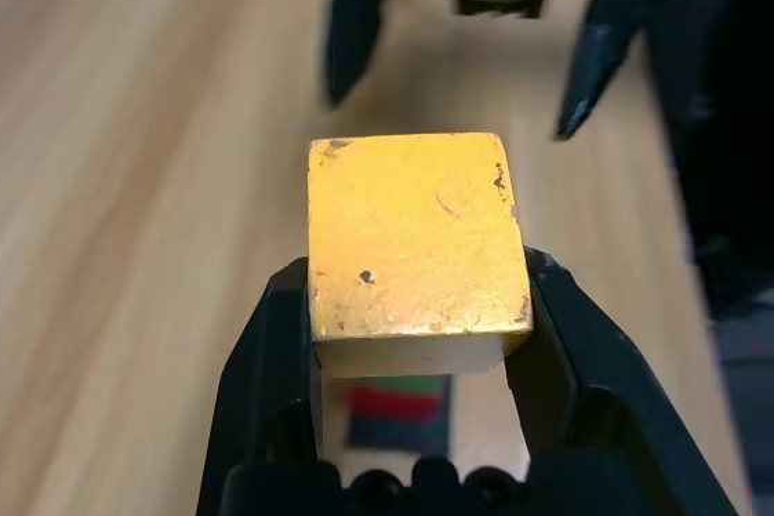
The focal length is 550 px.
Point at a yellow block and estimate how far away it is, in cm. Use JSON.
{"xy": [417, 243], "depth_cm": 10.6}
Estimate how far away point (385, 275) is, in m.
0.10
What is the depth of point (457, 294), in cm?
10.2
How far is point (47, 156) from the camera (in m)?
0.34
